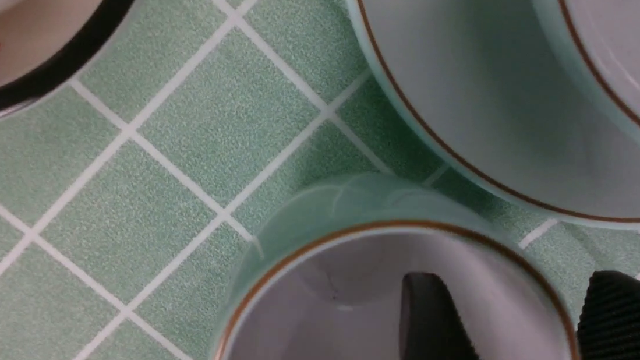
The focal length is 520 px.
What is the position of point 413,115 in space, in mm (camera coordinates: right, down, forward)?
(24, -17, 138)

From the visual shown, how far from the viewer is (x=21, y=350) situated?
0.173 m

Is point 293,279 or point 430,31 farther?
point 293,279

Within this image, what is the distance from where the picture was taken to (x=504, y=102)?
15.0 centimetres

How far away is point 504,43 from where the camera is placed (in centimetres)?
14.8

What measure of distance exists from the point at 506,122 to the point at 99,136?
11.8 cm

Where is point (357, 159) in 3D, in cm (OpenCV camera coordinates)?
(1.2, -0.6, 16.2)

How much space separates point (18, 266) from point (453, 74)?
144 mm

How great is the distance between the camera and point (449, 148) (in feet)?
0.465

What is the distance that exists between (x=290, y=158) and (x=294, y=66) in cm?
2.8

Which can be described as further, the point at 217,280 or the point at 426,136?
the point at 217,280

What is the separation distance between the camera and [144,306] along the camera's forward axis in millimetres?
171

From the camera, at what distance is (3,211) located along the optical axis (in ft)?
0.524

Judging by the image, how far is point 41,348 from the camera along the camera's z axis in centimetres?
17.3

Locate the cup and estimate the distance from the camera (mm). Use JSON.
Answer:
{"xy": [335, 290], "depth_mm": 166}

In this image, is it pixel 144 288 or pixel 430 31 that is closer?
pixel 430 31

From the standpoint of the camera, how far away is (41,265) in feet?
0.542

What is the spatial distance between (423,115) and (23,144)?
0.382 feet

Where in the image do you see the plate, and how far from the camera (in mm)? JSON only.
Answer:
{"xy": [446, 81], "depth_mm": 143}
